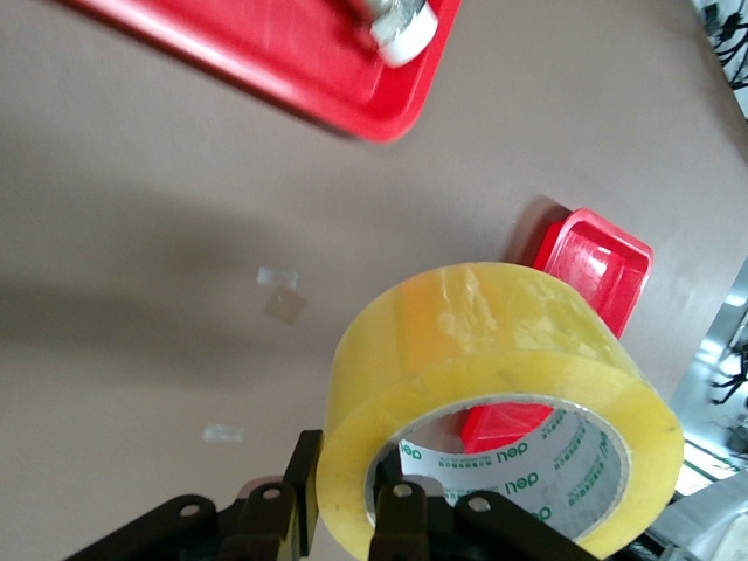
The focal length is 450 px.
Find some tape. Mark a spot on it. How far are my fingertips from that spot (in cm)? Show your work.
Where the fingertips would meet: pixel (349, 456), depth ~ 16.4 cm
Tape: pixel (461, 338), depth ~ 11.9 cm
Forward = object depth - fingertip depth = 11.9 - 16.4 = -4.5 cm
Right of the fingertips ~ 3.2 cm
Down from the fingertips ~ -4.8 cm
Straight-line distance = sqrt(forward**2 + right**2 + down**2) = sqrt((-4.5)**2 + 3.2**2 + (-4.8)**2) = 7.3 cm
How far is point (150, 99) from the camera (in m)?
0.250
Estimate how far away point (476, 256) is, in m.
0.460
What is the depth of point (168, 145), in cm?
26.3
